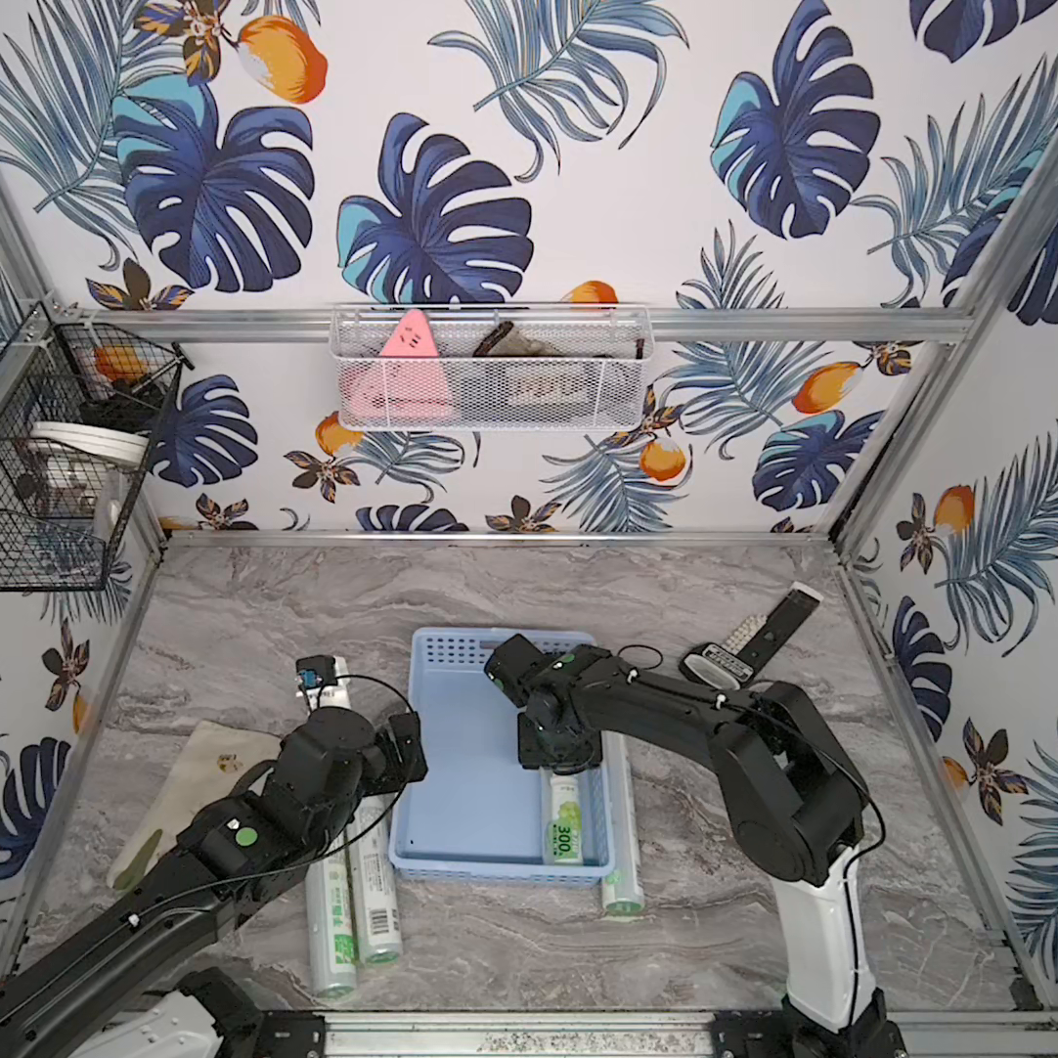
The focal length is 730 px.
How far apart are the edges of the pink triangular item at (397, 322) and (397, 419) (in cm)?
11.7
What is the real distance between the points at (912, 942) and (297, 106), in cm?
114.7
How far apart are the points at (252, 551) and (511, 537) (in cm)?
44.3
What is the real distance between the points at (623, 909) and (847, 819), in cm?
35.5
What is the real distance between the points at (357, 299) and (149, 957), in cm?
79.2
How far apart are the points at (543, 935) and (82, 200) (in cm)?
100.9
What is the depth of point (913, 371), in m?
1.034
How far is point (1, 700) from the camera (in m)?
0.865
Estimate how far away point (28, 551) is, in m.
0.843
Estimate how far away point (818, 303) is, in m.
0.958
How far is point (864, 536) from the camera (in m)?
1.216
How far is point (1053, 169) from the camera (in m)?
0.808
